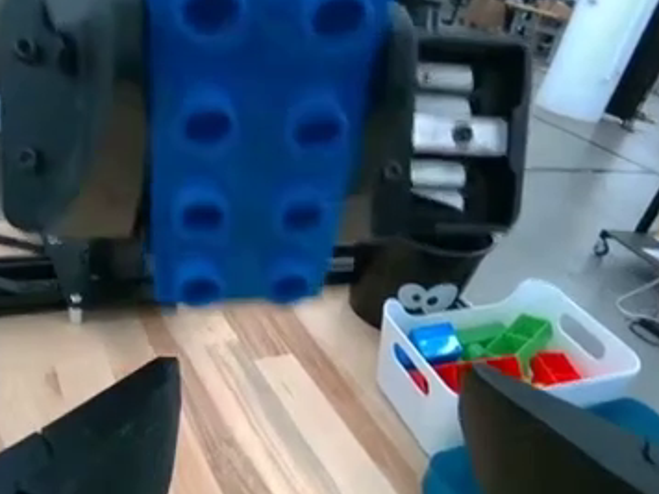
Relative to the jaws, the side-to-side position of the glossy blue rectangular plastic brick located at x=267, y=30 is 10 millimeters left.
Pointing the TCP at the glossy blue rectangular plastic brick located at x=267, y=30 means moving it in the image up.
